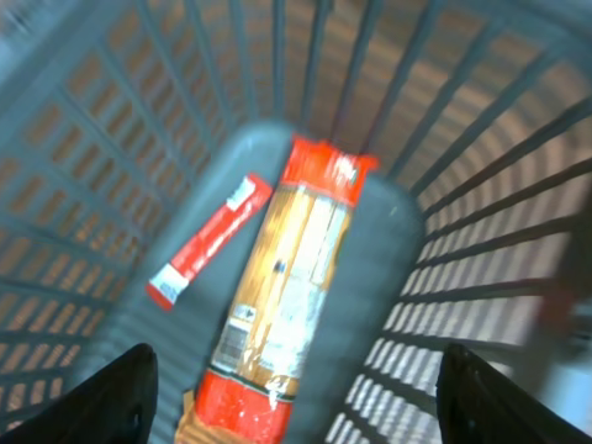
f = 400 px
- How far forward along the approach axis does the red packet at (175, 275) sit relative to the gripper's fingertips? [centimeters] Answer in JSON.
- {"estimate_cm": 25.5}
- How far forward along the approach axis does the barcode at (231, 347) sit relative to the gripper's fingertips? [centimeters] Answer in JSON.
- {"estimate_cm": 20.5}
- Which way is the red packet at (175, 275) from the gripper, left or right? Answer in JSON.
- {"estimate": "left"}
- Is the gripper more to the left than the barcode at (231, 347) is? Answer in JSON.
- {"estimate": false}
